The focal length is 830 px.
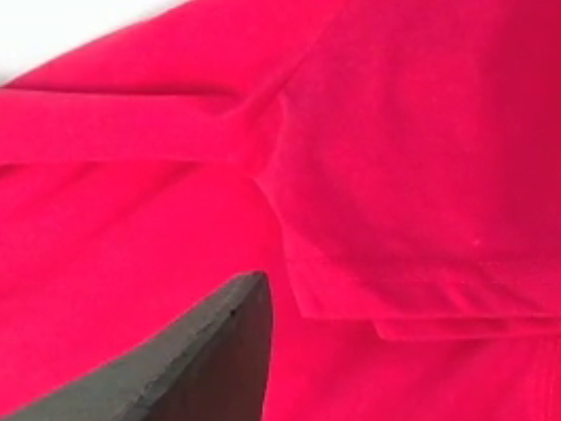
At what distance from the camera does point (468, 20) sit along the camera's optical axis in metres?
0.295

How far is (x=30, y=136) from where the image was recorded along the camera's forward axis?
0.378m

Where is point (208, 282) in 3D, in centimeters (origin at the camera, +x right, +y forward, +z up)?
(-2.8, 34.7, -3.0)

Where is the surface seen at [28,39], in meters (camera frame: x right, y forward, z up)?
(-0.107, 0.387, 0.073)

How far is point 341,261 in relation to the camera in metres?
0.311

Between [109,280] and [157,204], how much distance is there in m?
0.040

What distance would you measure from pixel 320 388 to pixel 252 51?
0.136 metres

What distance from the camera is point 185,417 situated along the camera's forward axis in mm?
104

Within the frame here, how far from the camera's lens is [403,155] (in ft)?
1.002

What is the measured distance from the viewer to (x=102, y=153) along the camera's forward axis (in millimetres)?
364

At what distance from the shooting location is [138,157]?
0.357 metres

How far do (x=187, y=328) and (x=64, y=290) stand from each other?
0.263 metres

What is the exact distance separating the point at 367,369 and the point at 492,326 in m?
0.053

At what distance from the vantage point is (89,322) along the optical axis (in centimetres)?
36.7

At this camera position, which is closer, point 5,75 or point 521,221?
point 521,221

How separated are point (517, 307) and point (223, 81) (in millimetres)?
148

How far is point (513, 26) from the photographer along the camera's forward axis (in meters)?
0.290

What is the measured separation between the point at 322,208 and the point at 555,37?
0.104 meters

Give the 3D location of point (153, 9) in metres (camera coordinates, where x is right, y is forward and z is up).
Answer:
(-0.051, 0.361, 0.082)
